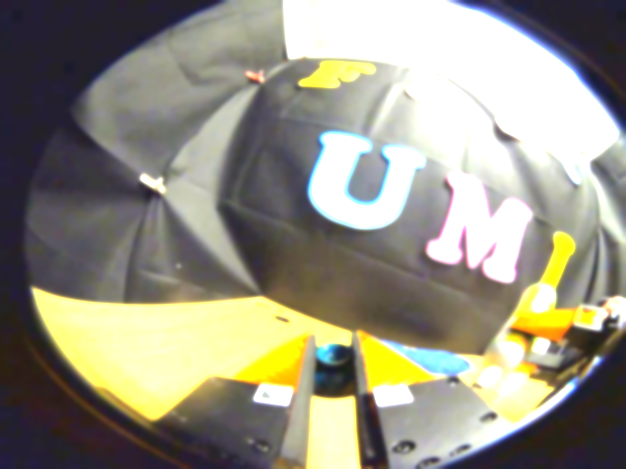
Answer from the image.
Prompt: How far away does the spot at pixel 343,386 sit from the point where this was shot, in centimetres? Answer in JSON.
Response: {"value_cm": 8.4}

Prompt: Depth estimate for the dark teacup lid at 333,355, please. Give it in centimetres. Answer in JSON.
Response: {"value_cm": 10.6}

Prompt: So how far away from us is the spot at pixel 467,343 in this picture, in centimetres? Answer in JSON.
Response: {"value_cm": 46.4}

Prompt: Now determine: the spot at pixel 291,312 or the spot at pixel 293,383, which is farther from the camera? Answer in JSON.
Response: {"value": "spot at pixel 291,312"}

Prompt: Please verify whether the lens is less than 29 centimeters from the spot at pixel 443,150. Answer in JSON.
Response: {"value": false}

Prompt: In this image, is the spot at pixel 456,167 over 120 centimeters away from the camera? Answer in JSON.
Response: {"value": false}

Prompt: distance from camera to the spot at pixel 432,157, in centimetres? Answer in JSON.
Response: {"value_cm": 55.4}

